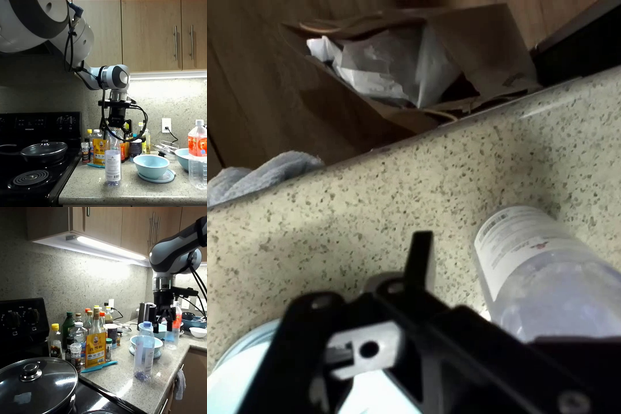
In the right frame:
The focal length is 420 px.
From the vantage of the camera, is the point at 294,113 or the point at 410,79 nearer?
the point at 410,79

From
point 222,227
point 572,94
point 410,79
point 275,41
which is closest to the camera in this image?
point 572,94

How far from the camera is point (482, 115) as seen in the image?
370 millimetres

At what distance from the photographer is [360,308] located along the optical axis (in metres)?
0.12

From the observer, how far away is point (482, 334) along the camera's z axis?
8.9cm

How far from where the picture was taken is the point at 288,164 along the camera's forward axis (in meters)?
0.48

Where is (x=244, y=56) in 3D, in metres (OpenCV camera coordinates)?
(-0.439, -0.397, 1.184)

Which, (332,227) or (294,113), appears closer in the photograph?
(332,227)

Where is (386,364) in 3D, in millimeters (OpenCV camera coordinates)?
(-7, 42, 114)

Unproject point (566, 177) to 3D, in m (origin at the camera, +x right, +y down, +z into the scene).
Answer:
(0.138, -0.026, 0.368)

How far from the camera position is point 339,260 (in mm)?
392

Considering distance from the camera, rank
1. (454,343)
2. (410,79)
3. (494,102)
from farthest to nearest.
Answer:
(410,79) > (494,102) > (454,343)

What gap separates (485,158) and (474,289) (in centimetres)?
12.4

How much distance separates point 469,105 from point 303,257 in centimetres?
36.6

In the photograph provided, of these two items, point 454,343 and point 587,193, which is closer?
point 454,343

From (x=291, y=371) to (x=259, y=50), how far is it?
123.6 centimetres

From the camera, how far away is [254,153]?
4.045 ft

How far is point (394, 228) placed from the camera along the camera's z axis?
1.260 feet

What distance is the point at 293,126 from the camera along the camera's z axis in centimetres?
121.5

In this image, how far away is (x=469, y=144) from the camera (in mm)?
367

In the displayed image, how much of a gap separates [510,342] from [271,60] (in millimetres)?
1237

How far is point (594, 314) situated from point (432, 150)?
214 millimetres

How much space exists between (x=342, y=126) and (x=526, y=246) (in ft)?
3.36
